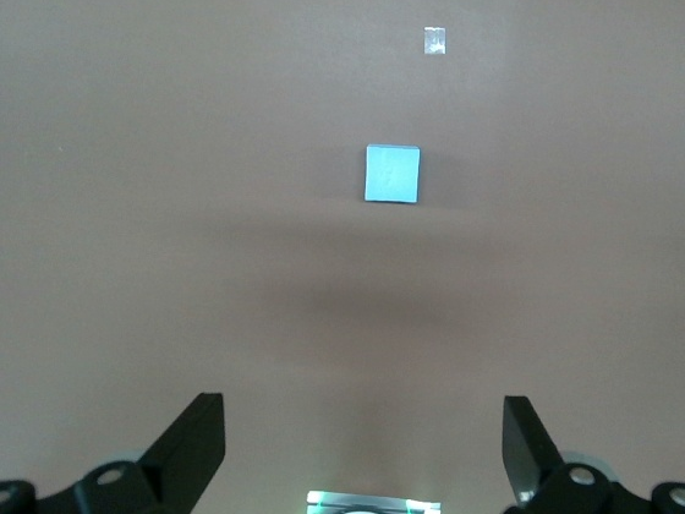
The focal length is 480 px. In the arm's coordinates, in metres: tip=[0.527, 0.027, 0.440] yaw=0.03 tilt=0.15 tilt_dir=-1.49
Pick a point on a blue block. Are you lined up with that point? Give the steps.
Blue block: pixel (393, 164)
Where the gripper would land: (383, 198)
Gap right in the picture ~ 0.012 m
Gap up in the picture ~ 0.039 m
Picture right, in the arm's axes = (cos(yaw), sin(yaw)) = (cos(0.03), sin(0.03)) = (1.000, 0.030)
Picture up, in the arm's axes = (-sin(yaw), cos(yaw)) = (-0.030, 1.000)
Move = gap right * picture right + gap up * picture up = 0.012 * (1.000, 0.030) + 0.039 * (-0.030, 1.000) = (0.011, 0.039) m
Target = tip + move = (0.527, 0.027) + (0.011, 0.039) = (0.538, 0.066) m
Distance to move = sqrt(0.011**2 + 0.039**2) = 0.041 m
Lined up (within 0.02 m)? 0.041 >= 0.02, so no
